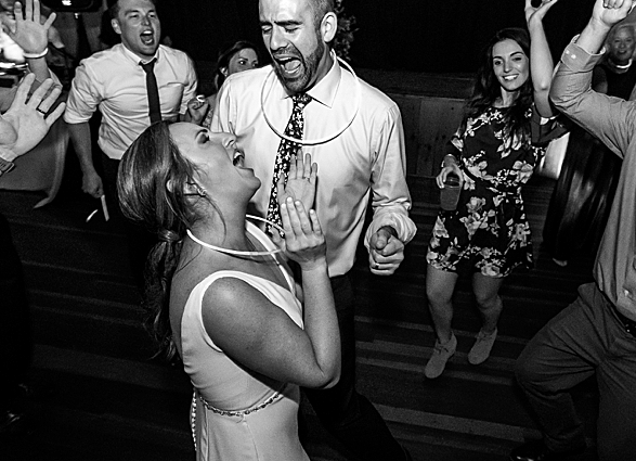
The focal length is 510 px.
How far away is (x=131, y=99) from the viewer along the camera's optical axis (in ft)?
9.21

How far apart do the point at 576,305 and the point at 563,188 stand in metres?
0.59

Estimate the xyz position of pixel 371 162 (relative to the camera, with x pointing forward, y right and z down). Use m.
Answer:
(1.83, 0.20, -0.25)

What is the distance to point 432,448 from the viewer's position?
6.82 ft

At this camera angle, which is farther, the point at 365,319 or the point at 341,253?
the point at 365,319

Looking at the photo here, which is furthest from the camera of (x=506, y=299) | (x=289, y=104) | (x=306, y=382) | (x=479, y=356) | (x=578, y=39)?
(x=506, y=299)

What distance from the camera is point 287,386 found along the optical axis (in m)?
1.35

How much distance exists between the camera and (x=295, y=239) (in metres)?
1.12

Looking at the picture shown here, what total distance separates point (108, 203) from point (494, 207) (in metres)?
2.89

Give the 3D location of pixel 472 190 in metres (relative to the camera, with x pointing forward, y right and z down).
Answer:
(2.16, 0.68, -0.18)

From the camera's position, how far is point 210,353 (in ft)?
3.96

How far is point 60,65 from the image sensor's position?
4.22m

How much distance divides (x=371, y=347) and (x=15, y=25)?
2053mm

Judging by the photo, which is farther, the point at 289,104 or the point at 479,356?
the point at 479,356

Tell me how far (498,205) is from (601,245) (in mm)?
558

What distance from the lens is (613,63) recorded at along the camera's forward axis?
3.14 meters

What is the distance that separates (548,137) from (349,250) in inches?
38.7

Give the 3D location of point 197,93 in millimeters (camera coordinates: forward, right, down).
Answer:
(3250, -722, -845)

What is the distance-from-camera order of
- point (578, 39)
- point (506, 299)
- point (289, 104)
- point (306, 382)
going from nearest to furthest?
point (306, 382), point (578, 39), point (289, 104), point (506, 299)

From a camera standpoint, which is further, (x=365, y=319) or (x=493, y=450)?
(x=365, y=319)

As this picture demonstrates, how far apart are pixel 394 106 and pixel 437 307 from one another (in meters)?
0.98

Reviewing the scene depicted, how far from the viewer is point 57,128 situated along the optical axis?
13.6 feet

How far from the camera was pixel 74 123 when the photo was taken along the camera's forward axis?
9.72ft
